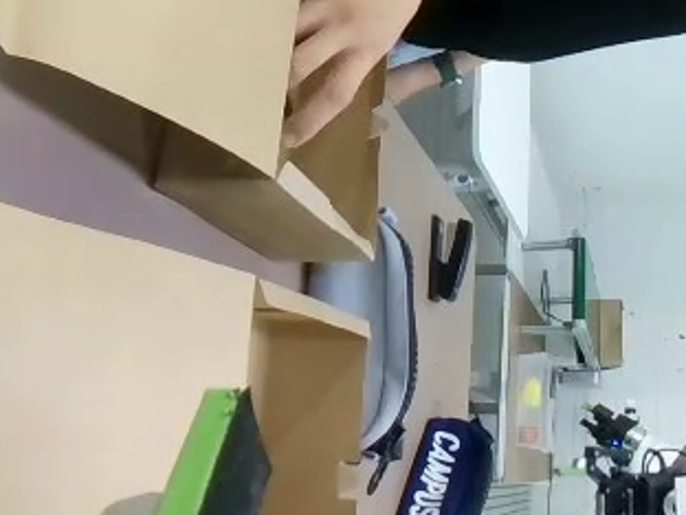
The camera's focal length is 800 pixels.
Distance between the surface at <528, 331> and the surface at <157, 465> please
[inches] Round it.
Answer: Close to 78 inches.
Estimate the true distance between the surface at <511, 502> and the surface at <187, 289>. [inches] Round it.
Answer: About 88 inches, straight-line.
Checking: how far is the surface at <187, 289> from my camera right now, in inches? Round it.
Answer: Somewhere near 16 inches.
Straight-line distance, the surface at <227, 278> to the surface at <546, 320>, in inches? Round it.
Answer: Around 83 inches, point to point.
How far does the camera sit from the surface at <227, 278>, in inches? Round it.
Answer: 17 inches or so.
